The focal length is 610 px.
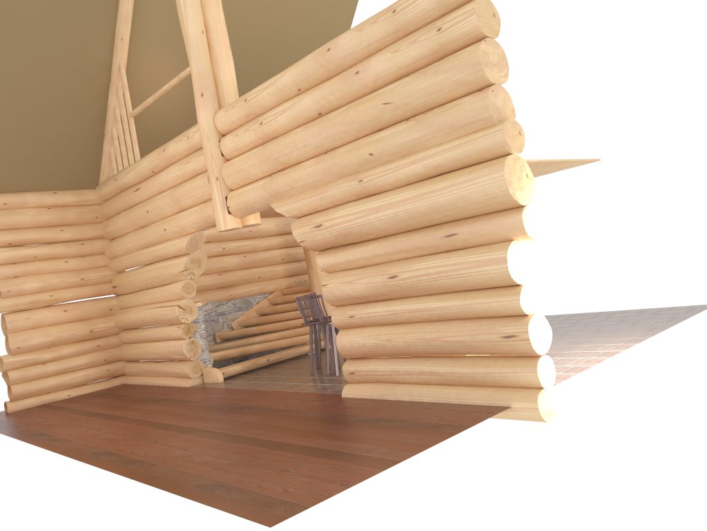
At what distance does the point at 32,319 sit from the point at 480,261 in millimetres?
10194

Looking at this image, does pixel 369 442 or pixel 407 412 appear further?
pixel 407 412

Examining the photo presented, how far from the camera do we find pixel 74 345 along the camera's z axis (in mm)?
13078

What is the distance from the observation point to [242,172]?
366 inches

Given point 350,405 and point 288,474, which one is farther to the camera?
point 350,405

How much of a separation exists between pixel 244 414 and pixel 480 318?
3443mm

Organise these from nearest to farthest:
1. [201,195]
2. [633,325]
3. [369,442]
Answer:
[369,442], [633,325], [201,195]

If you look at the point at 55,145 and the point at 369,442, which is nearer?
the point at 369,442

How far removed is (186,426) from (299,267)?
24.1 feet

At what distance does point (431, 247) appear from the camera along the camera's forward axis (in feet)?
22.5

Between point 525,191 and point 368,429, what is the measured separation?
9.37ft

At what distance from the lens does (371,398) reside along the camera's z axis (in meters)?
7.60

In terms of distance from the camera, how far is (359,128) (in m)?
7.39

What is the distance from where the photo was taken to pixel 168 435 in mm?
7568

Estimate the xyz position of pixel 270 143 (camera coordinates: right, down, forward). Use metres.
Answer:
(-1.17, -1.73, 8.70)

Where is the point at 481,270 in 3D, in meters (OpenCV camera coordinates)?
(1.30, 0.05, 6.23)

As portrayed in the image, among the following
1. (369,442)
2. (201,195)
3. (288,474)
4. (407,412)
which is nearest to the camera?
(288,474)

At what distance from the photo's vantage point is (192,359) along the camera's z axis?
37.5 feet

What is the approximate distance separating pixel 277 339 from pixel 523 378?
309 inches

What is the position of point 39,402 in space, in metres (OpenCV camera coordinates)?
(-6.39, 2.78, 12.47)

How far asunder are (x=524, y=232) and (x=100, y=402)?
889cm

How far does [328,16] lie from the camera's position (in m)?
15.1

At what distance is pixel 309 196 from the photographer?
8.20m
